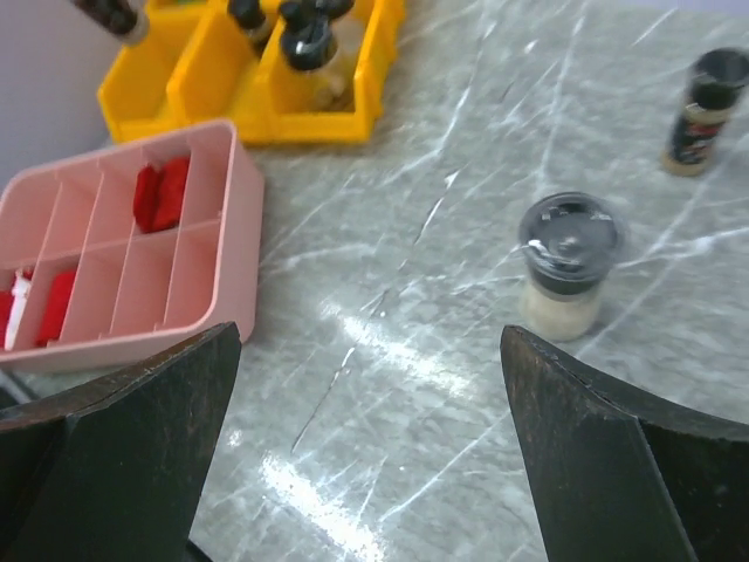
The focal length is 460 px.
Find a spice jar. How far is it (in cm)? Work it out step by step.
Location: (570, 231)
Endpoints: (522, 250), (602, 279)
Span in the image = sqrt((602 - 522)**2 + (279 - 250)**2) = 85 px
Actual span ~ 5.0 cm
Depth = focal length * actual span / span in the image = 460 * 5.0 / 85 = 27.1 cm
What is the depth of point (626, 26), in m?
0.503
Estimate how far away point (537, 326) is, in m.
0.376
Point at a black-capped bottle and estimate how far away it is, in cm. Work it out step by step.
Location: (310, 49)
Endpoints: (292, 68), (338, 45)
Span in the image = sqrt((338 - 292)**2 + (68 - 45)**2) = 51 px
Actual span ~ 5.3 cm
Depth = focal length * actual span / span in the image = 460 * 5.3 / 51 = 47.8 cm
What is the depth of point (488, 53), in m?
0.539
